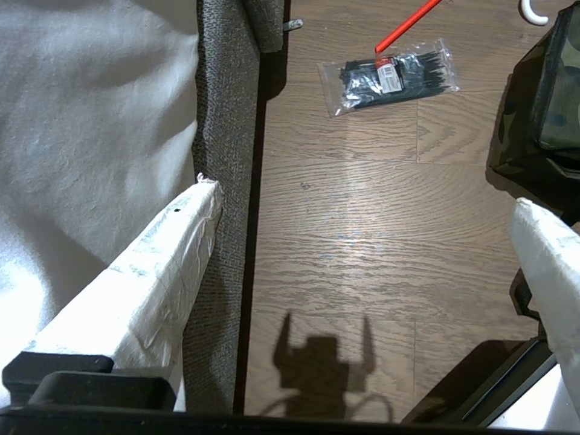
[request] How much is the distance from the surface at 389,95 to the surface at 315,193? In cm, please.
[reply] Best guess: 21.4 centimetres.
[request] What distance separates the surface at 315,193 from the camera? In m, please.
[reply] I'd estimate 0.669 metres.
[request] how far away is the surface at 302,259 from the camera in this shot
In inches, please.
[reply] 25.9 inches or so.
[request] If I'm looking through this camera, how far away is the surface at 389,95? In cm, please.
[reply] About 67.0 centimetres.
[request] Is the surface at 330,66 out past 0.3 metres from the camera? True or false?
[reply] True.
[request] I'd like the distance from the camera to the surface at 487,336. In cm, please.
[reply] Roughly 61.0 centimetres.
